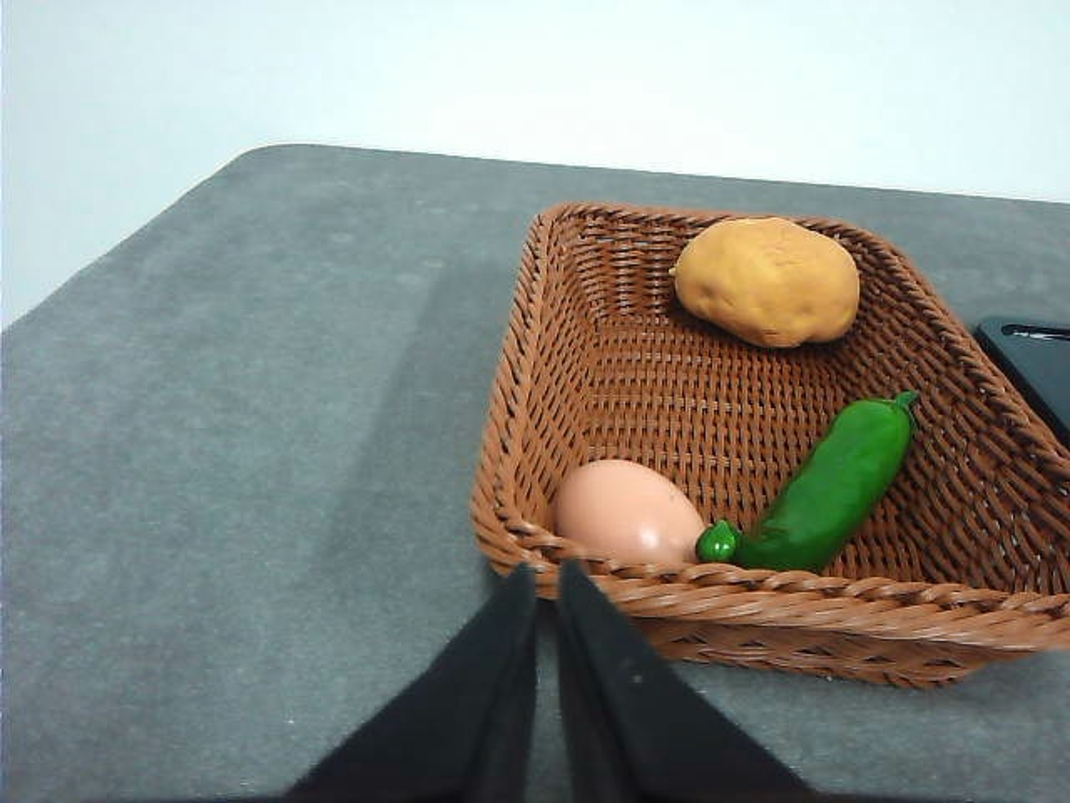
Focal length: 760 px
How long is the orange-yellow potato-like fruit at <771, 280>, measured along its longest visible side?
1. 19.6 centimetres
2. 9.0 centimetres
2.
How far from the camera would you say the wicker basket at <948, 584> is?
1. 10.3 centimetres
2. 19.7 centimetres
2.
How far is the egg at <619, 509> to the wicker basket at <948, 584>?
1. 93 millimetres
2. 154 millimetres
1.
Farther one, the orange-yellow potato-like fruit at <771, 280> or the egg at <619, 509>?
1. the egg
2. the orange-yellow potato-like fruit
2.
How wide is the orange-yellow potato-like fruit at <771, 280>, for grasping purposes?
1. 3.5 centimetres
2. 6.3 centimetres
2.
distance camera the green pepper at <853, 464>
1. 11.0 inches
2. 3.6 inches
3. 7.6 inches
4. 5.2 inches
1.
